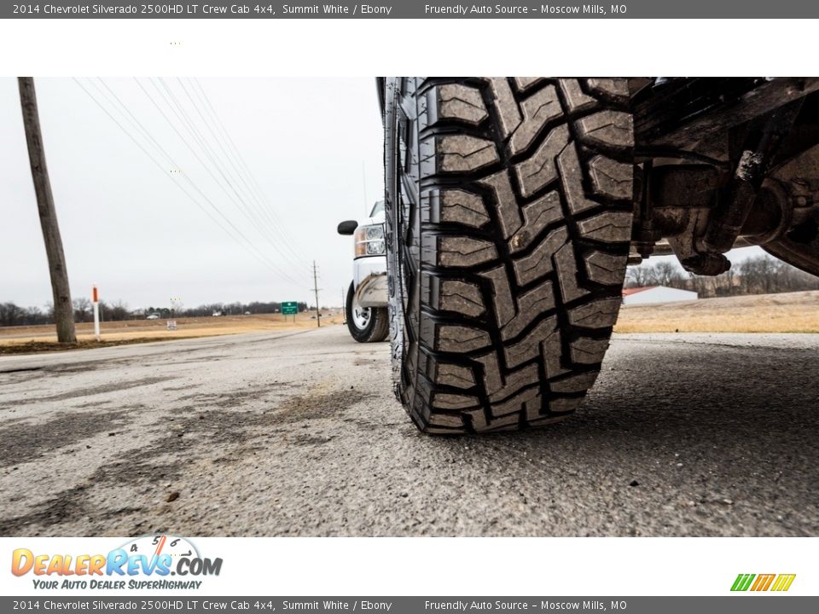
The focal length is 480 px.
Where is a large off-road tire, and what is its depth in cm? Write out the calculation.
Pixel: (504, 244)
Opposite edges: (484, 431), (519, 80)
Span in the image = √((519 - 484)² + (431 - 80)²) = 353 px
Real span ≈ 70.2 cm
Distance from the camera = focal length · real span / span in the image = 480 · 70.2 / 353 = 95.5 cm
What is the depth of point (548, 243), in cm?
96.2
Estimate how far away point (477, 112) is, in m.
0.940
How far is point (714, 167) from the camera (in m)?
1.212
